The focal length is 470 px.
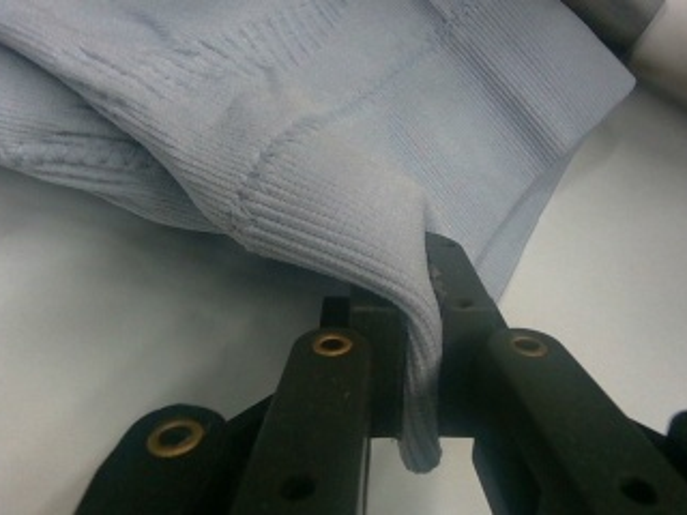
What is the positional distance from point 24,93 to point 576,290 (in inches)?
6.21

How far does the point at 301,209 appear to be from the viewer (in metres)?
0.086

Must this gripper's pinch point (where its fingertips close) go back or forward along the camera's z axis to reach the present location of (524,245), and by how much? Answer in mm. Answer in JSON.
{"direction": "forward", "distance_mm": 38}

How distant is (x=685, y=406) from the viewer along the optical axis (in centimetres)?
13.9

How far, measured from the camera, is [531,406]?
0.059 m

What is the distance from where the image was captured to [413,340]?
0.081 m

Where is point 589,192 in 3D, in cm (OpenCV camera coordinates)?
(9.1, -2.4, 17.0)

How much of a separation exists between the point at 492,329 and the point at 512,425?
21 mm

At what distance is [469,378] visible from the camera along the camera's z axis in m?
0.080

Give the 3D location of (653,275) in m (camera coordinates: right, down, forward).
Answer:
(0.109, 0.006, 0.159)

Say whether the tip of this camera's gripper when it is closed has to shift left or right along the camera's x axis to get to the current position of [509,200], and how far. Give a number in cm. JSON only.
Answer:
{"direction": "right", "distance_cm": 4.1}

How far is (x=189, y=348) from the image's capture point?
118 millimetres

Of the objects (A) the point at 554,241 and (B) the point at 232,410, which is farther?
(A) the point at 554,241

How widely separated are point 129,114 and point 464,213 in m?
0.093

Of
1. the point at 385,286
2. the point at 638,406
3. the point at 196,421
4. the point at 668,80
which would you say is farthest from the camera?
the point at 668,80

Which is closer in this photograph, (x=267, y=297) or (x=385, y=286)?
(x=385, y=286)

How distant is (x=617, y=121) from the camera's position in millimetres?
192

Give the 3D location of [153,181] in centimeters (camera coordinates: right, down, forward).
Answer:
(-4.1, -1.7, 10.3)

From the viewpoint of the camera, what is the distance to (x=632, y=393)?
0.137 meters

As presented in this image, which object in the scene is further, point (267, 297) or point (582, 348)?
point (582, 348)

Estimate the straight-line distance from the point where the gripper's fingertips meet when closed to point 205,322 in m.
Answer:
0.051

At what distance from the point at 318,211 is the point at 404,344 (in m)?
0.028

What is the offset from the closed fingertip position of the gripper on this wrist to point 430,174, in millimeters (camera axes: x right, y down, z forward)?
(13, -33, 27)

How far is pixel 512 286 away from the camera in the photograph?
140 mm

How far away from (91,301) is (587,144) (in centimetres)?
18.0

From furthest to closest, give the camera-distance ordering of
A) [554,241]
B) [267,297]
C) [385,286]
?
[554,241]
[267,297]
[385,286]

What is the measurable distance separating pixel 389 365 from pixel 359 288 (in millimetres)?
16
